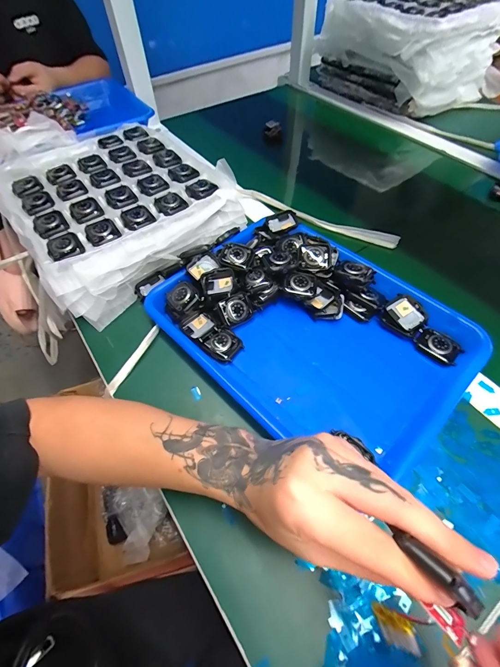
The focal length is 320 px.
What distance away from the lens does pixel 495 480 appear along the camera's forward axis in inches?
11.32

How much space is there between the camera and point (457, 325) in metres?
0.353

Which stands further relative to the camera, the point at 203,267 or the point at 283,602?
the point at 203,267

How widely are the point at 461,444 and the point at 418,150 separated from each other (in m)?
0.718

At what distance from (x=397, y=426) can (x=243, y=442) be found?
0.171 m

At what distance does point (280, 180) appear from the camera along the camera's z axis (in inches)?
39.25

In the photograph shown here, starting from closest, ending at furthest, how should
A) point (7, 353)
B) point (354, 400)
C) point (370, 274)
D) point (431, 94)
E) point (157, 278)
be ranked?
point (354, 400) < point (370, 274) < point (157, 278) < point (431, 94) < point (7, 353)

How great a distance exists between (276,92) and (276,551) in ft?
3.237

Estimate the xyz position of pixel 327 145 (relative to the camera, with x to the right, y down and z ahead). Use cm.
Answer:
(21.4, -52.0, 87.2)

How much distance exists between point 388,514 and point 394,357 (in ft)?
0.760

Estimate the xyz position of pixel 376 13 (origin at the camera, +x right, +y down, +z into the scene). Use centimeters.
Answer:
(24.8, -62.9, 62.1)

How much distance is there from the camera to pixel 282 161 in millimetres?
945

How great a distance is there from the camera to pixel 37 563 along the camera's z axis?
0.781 m

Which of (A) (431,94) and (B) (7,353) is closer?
(A) (431,94)

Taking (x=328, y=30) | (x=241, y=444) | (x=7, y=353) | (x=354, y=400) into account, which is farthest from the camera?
(x=7, y=353)

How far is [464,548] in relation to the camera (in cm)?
15.0

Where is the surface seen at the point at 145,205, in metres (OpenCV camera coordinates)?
(-0.142, -0.173, 0.428)

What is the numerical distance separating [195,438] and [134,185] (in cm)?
38.8

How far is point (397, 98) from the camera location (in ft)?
2.209

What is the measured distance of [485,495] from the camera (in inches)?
11.08

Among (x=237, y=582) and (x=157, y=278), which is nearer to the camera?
(x=237, y=582)

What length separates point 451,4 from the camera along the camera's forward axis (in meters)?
0.616

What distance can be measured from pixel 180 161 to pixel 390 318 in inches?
15.40
